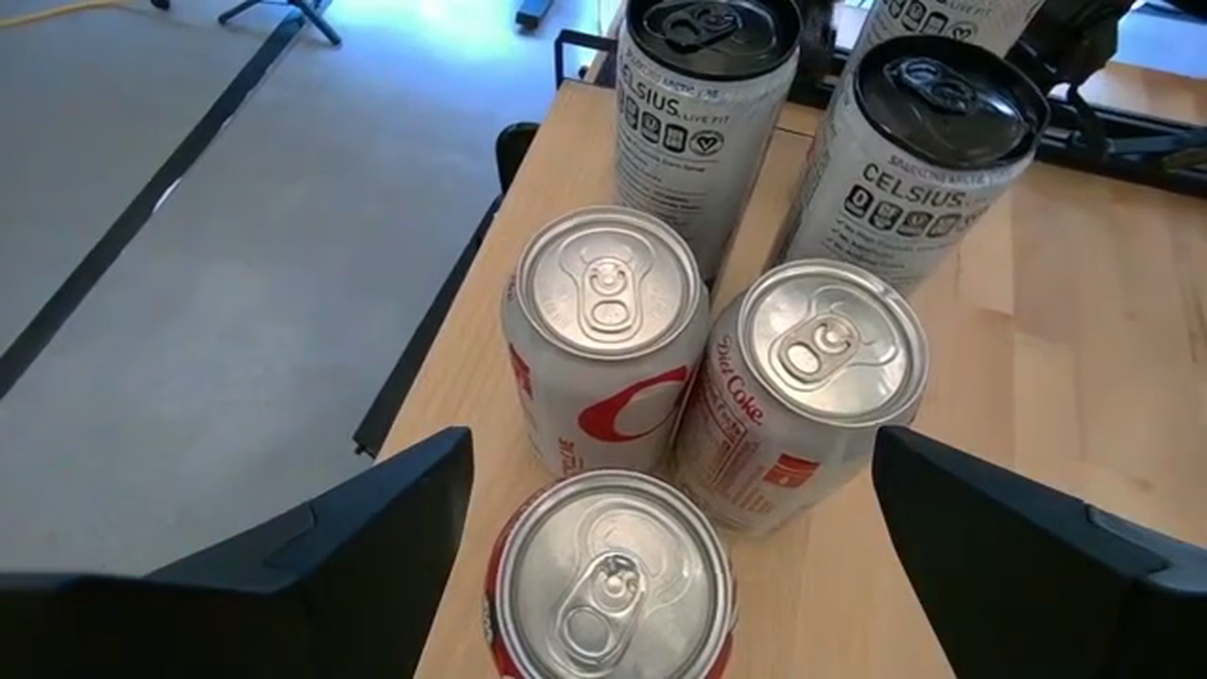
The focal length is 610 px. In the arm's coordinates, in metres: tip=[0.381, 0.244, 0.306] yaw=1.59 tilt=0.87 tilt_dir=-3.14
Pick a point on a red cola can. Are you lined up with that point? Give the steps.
Red cola can: pixel (608, 585)
Going straight down, the gripper lands at: (649, 513)
Gap right in the image ≈ -0.009 m
Gap up in the image ≈ -0.016 m
Image right, in the arm's axes = (cos(yaw), sin(yaw)) = (cos(1.59), sin(1.59)) = (-0.019, 1.000)
Image up, in the arm's axes = (-sin(yaw), cos(yaw)) = (-1.000, -0.019)
Move = gap right × image right + gap up × image up = -0.009 × (-0.019, 1.000) + (-0.016) × (-1.000, -0.019) = (0.016, -0.009) m
Target = tip + move = (0.381, 0.244) + (0.016, -0.009) = (0.397, 0.235) m
Distance to move = √(0.016² + (-0.009)²) = 0.018 m
Lined up (within 0.02 m)? 0.018 < 0.02, so yes
